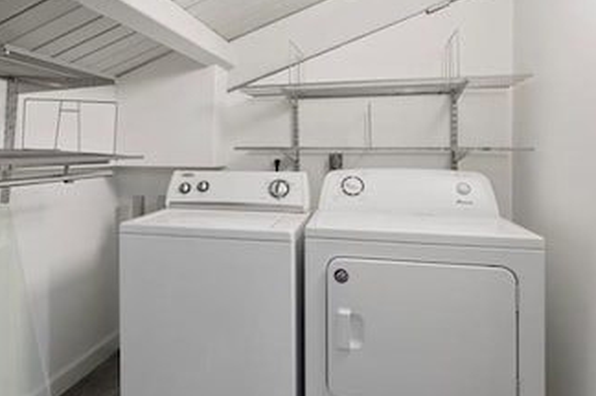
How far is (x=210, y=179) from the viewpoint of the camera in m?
2.34

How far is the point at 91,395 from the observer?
2362mm

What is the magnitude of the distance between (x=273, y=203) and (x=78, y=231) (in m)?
1.01

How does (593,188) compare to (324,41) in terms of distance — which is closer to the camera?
(593,188)

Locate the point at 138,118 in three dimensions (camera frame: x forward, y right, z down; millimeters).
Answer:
(2691, -889, -440)

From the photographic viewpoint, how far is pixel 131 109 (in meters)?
2.69

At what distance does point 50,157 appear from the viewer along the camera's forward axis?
1.54 meters

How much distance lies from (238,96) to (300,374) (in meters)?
1.49

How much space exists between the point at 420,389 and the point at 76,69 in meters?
1.54

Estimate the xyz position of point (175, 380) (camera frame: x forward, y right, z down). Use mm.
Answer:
(1927, -470, 680)

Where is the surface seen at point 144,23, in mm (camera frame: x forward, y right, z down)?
(1714, -553, -633)

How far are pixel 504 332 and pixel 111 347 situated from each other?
1987mm

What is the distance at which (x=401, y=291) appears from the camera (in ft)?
6.06

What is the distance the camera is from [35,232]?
2.07 metres

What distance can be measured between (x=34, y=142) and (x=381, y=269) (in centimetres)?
151

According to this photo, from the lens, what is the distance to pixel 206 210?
2.29m

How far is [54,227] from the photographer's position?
2211 millimetres

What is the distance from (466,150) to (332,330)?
1.18 metres

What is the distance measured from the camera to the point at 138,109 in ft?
8.81

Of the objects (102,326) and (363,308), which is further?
(102,326)
